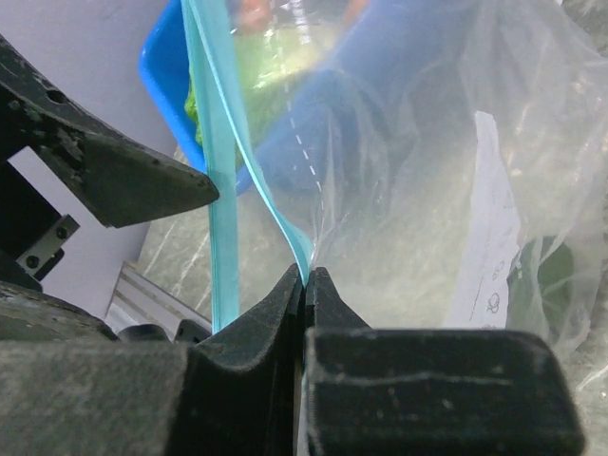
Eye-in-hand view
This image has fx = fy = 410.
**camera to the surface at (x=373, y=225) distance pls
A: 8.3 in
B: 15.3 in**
B

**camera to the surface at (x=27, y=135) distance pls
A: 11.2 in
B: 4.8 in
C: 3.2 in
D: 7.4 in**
D

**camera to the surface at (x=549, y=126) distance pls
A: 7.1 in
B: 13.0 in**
B

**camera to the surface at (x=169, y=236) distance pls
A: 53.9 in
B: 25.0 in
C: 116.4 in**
B

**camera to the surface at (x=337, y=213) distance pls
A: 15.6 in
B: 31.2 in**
A

